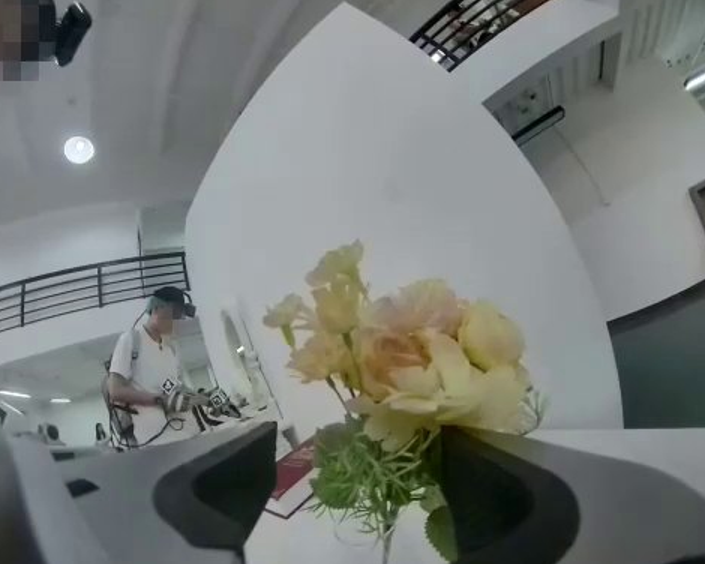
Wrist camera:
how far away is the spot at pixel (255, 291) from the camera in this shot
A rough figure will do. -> roughly 1.14 metres
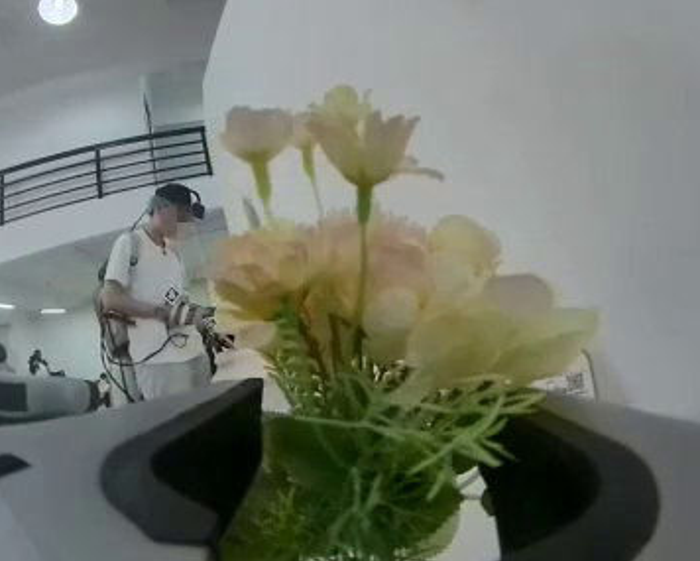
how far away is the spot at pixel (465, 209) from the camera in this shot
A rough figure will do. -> roughly 0.40 metres
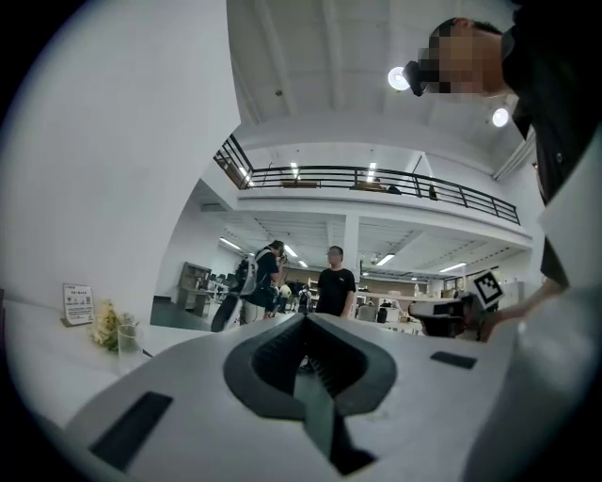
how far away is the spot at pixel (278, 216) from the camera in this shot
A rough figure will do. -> roughly 2.96 metres
